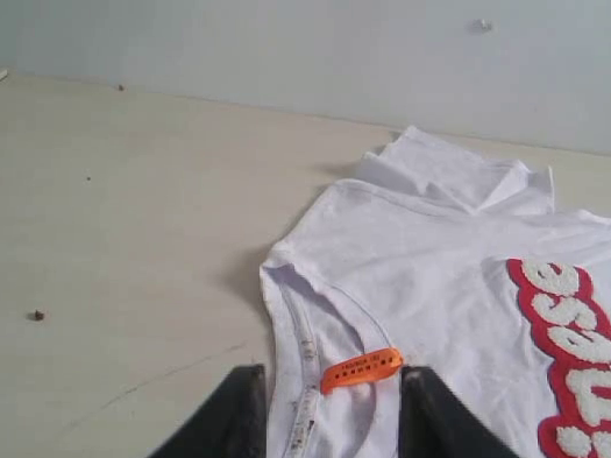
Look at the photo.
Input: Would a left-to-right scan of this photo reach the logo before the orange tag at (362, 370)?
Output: No.
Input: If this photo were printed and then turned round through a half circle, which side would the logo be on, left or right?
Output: Left.
